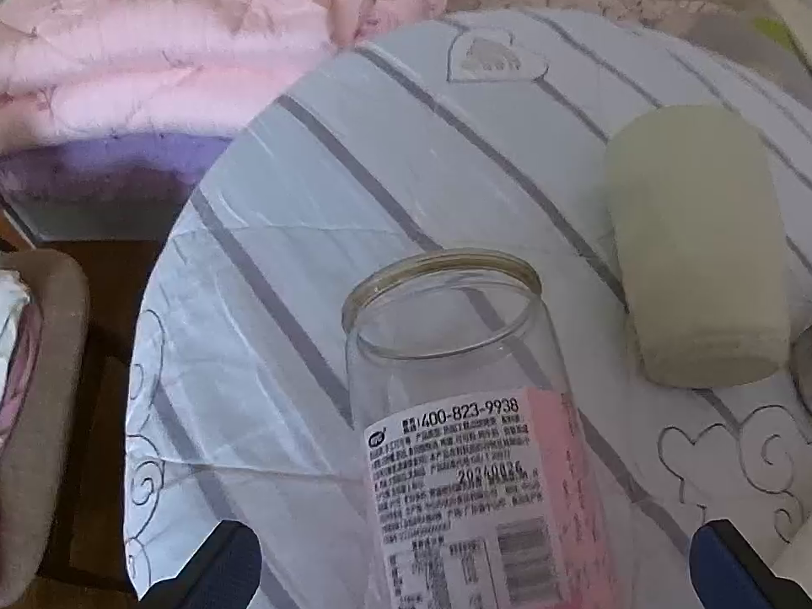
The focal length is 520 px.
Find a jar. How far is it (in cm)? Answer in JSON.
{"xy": [481, 481], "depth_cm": 12.0}
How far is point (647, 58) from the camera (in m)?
0.301
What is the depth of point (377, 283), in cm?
14.5
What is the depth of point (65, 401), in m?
0.428
